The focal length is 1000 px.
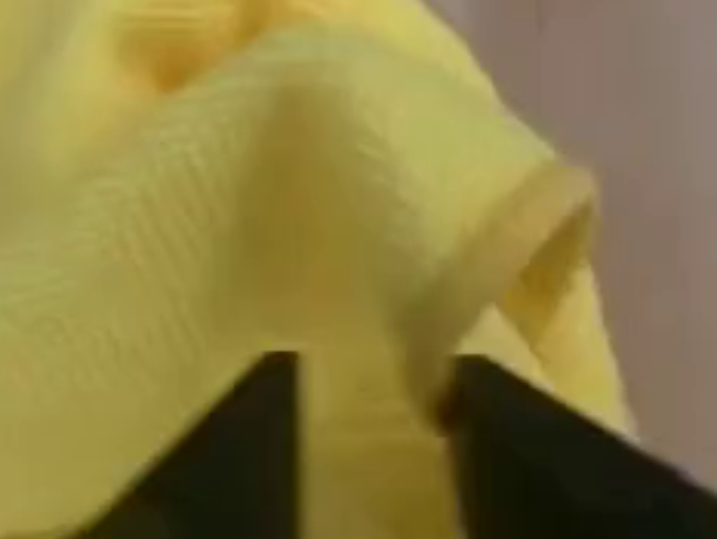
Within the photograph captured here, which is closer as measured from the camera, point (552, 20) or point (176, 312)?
point (176, 312)

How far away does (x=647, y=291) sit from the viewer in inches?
6.07

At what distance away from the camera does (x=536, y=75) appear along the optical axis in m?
0.159

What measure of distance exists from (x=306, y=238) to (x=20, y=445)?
0.044m

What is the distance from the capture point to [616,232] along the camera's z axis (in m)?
0.155

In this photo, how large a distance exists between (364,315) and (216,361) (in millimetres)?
20

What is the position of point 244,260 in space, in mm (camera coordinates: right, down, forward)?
(-13, -1, 117)

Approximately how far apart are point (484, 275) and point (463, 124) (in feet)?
0.055

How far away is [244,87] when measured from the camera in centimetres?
11.2

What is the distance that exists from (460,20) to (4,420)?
3.66 inches

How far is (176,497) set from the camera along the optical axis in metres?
0.071

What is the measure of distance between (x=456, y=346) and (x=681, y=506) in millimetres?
34

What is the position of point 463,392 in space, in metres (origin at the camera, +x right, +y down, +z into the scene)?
(0.010, 0.012, 0.102)

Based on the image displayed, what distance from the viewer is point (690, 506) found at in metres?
0.074

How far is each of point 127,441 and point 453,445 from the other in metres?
0.042

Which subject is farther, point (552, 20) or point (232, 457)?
point (552, 20)

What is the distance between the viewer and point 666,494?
7.6cm

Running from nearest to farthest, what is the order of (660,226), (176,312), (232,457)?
(232,457) < (176,312) < (660,226)

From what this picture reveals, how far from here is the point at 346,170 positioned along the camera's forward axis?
10.7 cm

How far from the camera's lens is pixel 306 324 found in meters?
0.118

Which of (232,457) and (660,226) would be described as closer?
(232,457)

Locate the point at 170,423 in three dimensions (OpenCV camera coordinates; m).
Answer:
(-0.023, 0.019, 0.122)

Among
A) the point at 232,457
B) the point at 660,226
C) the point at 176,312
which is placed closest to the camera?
the point at 232,457
